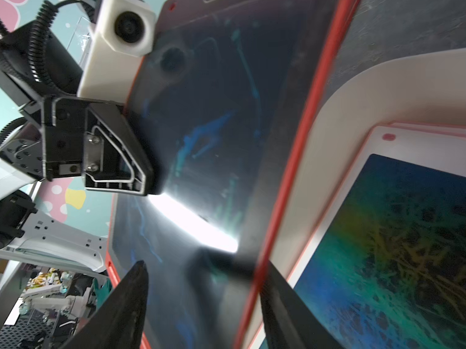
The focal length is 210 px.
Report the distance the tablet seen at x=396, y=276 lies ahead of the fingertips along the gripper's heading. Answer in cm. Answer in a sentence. I'd say 4.1 cm.
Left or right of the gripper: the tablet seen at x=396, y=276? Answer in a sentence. For the tablet seen at x=396, y=276, it's right.
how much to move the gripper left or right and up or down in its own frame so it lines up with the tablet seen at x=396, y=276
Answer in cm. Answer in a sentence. Move the gripper 14.5 cm to the right and 5.6 cm down.
